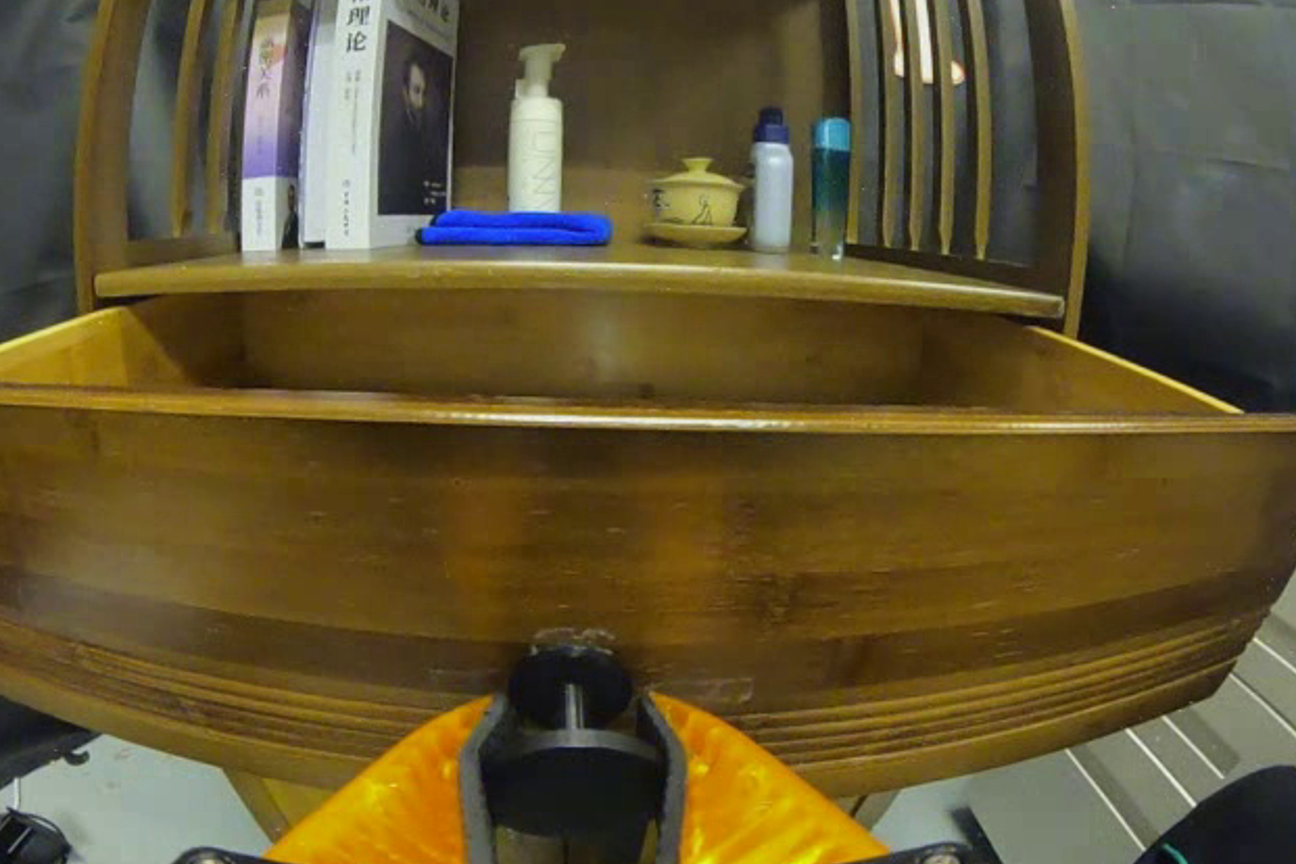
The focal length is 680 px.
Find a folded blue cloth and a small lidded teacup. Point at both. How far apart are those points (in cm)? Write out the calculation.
Folded blue cloth: at (514, 230), depth ≈ 48.3 cm
Small lidded teacup: at (698, 199), depth ≈ 50.1 cm
Offset in the image plane ≈ 14.6 cm
Depth offset = 50.1 - 48.3 = 1.8 cm
Straight-line distance = sqrt(offset in the image plane^2 + depth offset^2) = sqrt(14.6^2 + 1.8^2) = 14.7 cm
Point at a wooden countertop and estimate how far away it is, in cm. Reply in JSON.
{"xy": [222, 272], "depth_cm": 30.5}
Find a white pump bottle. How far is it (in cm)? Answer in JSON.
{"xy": [533, 134], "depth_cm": 50.2}
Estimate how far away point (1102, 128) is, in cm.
82.4
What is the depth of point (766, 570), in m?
0.142
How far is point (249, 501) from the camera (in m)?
0.140
